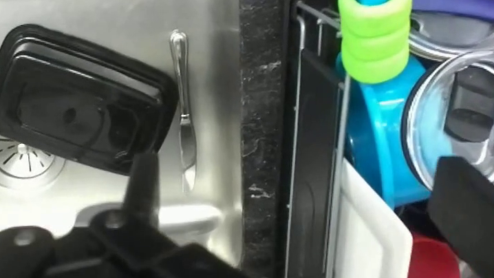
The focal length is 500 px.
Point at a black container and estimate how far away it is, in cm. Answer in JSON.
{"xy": [82, 101], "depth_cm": 59.4}
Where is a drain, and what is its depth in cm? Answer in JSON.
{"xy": [17, 165], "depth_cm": 67.4}
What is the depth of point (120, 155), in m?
0.630
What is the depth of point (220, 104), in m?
0.627
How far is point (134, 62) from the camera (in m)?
0.615
